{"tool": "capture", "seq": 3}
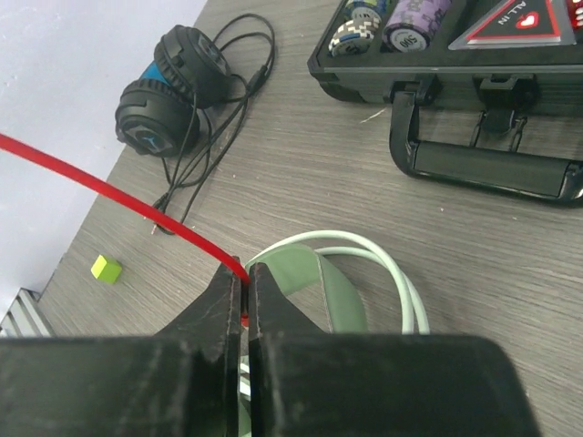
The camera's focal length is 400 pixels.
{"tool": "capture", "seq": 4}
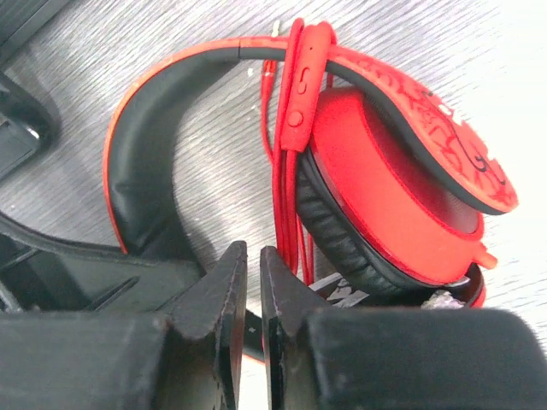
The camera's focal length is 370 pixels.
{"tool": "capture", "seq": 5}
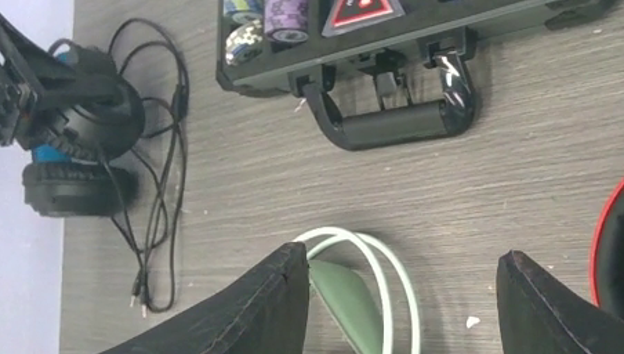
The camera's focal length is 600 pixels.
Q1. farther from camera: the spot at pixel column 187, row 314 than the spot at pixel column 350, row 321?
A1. No.

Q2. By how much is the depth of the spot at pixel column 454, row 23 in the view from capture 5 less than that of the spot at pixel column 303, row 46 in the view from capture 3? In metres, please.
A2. 0.093 m.

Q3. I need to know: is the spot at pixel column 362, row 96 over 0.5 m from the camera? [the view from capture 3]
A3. No.

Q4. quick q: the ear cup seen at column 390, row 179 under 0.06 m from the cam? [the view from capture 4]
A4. No.

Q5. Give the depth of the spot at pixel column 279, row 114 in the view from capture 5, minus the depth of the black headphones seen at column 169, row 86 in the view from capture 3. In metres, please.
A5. 0.100 m.

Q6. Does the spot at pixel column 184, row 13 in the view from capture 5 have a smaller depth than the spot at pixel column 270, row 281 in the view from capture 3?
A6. No.

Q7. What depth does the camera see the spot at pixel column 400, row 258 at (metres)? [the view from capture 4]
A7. 0.127 m.

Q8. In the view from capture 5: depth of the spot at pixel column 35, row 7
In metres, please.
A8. 0.909 m.

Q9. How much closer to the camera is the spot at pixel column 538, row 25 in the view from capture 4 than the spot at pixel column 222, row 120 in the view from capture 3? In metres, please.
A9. 0.331 m.

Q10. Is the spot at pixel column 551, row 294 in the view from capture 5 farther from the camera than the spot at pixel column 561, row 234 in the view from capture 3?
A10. No.

